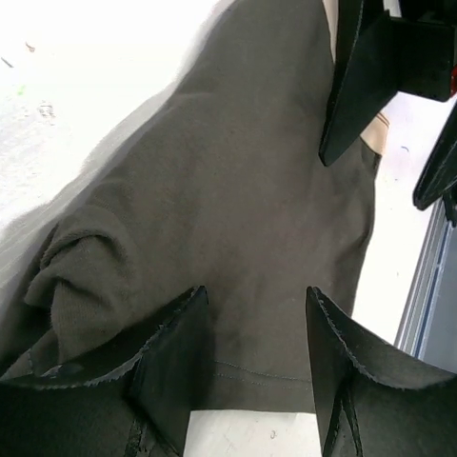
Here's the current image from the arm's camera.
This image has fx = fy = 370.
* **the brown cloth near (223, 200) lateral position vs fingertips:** Left by 14 mm
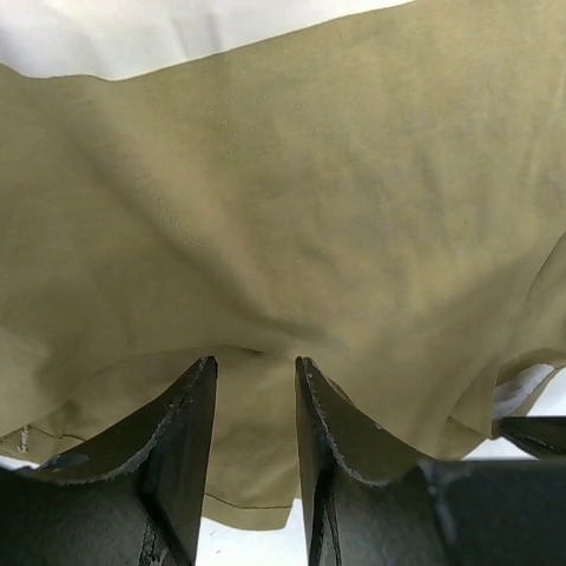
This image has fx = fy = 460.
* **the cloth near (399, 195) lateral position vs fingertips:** Right by 49 mm
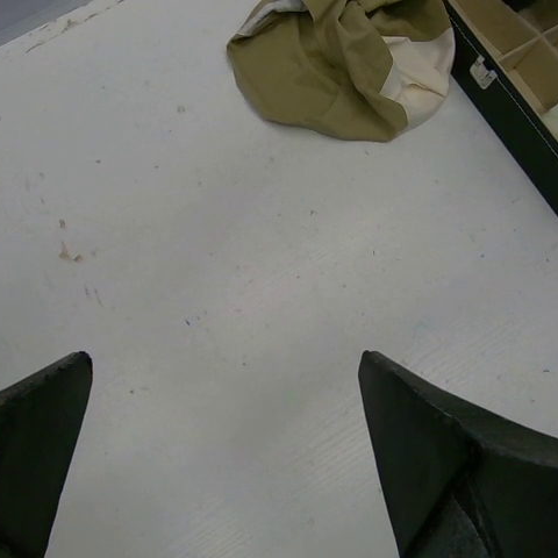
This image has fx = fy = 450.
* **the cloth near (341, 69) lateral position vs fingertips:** Right by 101 mm
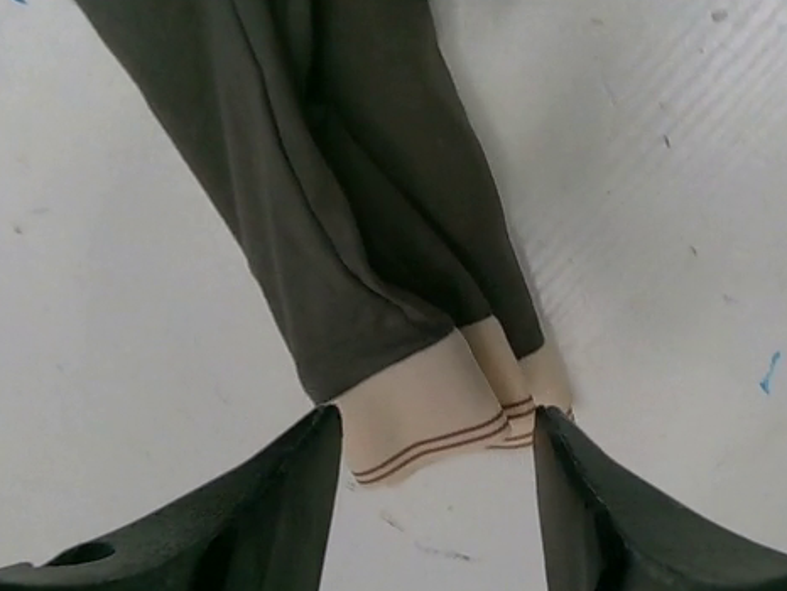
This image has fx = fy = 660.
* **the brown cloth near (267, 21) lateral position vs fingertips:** Left by 44 mm
